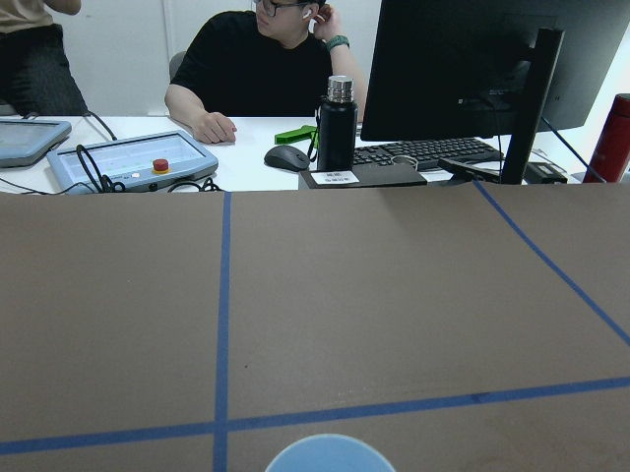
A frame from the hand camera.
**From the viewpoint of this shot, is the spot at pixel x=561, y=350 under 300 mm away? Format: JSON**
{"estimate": false}

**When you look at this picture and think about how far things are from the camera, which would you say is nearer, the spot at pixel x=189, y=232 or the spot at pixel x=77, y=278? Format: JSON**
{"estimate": "spot at pixel x=77, y=278"}

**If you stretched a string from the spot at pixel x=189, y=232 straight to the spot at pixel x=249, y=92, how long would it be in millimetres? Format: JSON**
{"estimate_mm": 703}

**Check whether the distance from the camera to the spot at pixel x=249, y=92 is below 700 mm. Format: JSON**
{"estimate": false}

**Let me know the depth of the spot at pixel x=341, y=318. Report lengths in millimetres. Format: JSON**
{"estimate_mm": 486}

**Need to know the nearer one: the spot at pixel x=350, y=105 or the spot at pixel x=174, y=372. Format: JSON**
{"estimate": "spot at pixel x=174, y=372"}

